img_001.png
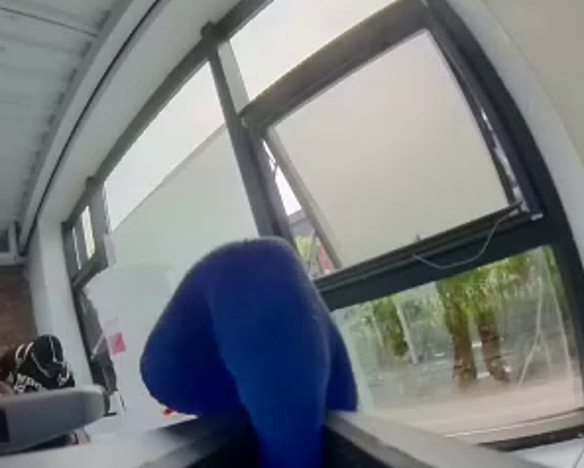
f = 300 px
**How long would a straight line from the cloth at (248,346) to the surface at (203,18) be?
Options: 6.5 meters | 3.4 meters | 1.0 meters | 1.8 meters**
1.8 meters

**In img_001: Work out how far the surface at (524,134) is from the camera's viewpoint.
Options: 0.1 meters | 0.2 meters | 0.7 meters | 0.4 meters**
0.7 meters

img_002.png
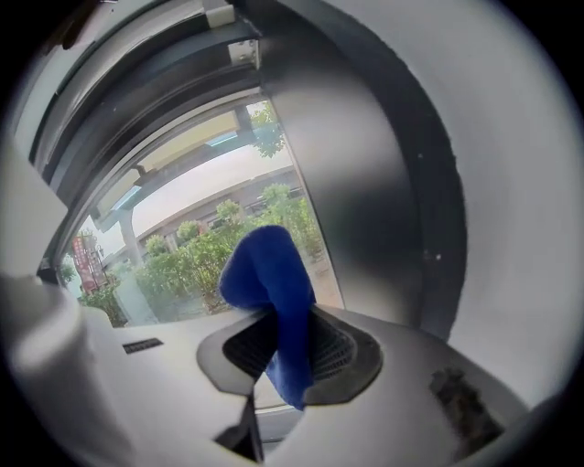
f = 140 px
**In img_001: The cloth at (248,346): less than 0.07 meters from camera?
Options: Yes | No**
No

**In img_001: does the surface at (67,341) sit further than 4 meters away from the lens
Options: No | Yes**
No

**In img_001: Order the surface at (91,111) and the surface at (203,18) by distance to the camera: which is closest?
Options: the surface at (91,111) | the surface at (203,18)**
the surface at (203,18)

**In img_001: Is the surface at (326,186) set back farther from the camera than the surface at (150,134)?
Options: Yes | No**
No

